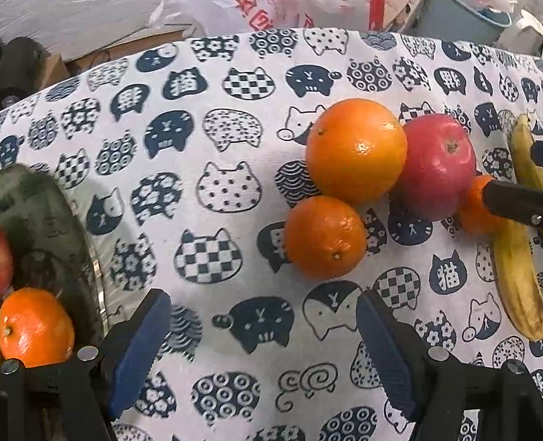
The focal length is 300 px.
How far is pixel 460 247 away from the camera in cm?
20.8

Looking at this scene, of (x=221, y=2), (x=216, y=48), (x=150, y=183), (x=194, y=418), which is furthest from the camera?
(x=221, y=2)

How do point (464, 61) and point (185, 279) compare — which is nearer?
point (185, 279)

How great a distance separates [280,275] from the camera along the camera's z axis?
0.601ft

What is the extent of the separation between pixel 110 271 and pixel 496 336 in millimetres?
306

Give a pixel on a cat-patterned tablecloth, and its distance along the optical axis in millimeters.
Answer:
(245, 187), 196 millimeters

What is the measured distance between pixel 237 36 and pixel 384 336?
9.85 inches

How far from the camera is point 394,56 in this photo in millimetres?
231

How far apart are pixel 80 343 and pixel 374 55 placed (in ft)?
1.126

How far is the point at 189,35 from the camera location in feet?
1.904

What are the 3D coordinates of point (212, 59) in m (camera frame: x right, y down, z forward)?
(-0.049, -0.133, 0.219)

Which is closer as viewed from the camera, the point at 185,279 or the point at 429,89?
the point at 185,279

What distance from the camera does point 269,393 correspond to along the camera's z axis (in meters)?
0.160

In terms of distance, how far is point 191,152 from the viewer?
0.637ft

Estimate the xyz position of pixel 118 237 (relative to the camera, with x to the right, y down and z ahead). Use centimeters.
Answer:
(-10.6, 1.2, 18.9)

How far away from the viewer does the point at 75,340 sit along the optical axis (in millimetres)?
178

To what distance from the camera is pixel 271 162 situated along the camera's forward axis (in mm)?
204

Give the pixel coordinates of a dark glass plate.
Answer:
(36, 197)

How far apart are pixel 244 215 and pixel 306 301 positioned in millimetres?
67
